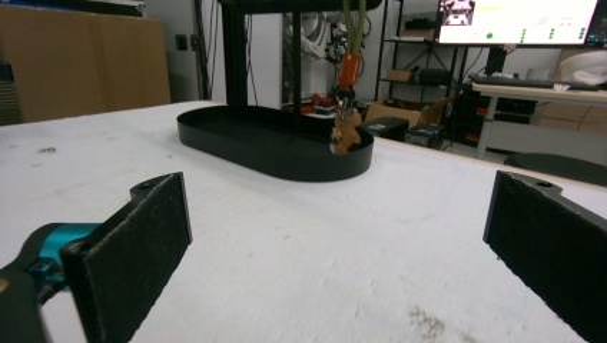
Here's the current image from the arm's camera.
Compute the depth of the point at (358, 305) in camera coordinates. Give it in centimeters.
17.2
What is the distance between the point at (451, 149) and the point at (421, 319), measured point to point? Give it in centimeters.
258.4
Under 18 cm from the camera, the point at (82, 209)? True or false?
False.
